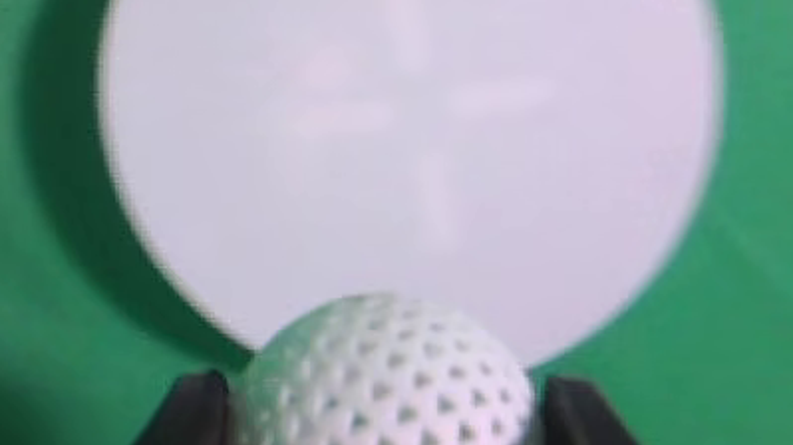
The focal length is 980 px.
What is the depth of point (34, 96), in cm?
20.3
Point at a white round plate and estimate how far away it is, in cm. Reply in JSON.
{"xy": [410, 56], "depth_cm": 19.2}
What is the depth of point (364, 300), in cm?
11.7
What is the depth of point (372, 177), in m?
0.20
